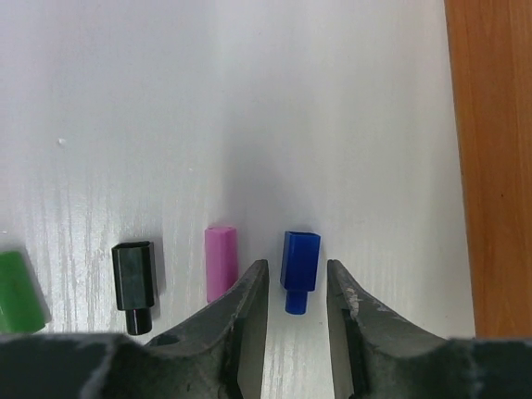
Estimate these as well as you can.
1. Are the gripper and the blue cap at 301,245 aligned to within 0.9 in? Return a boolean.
True
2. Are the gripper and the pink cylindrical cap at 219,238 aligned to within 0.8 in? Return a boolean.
False
